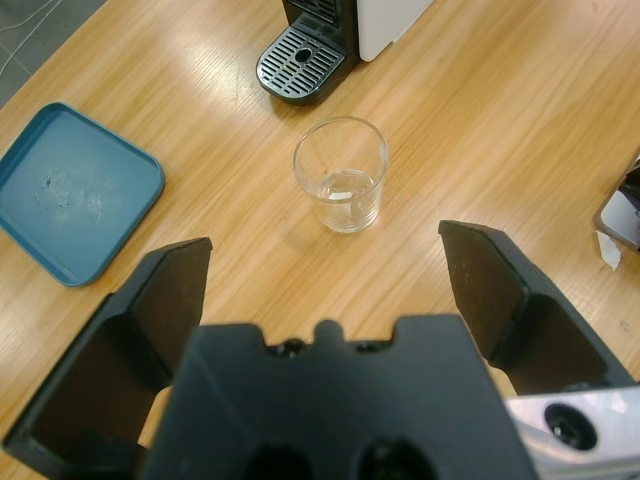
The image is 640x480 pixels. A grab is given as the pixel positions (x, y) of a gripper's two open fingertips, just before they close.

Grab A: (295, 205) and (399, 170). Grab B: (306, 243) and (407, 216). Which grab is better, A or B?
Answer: A

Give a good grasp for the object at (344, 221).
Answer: [[290, 180], [395, 157]]

